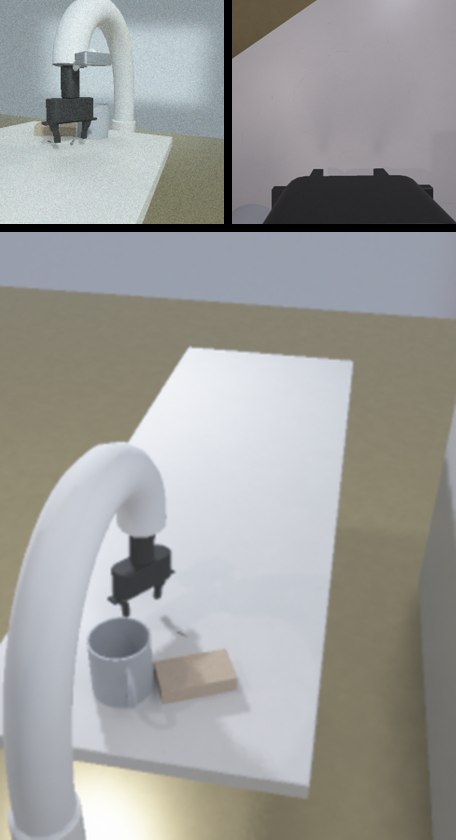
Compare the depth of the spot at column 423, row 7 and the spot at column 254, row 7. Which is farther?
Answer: Seen from the camera, of the spot at column 423, row 7 and the spot at column 254, row 7 the further one is the spot at column 254, row 7.
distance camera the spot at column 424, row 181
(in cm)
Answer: The camera depth at the spot at column 424, row 181 is 19.0 cm.
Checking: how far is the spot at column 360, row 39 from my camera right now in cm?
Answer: From the viewpoint of this photo, the spot at column 360, row 39 is 18.3 cm away.
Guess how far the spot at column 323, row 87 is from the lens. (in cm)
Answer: The spot at column 323, row 87 appears at a camera distance of 18.5 cm.
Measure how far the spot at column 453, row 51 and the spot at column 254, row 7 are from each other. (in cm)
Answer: The distance from the spot at column 453, row 51 to the spot at column 254, row 7 is 130.7 cm.
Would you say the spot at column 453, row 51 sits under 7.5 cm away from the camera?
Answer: no
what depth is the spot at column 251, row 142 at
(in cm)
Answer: The estimated depth of the spot at column 251, row 142 from the camera is 18.8 cm.
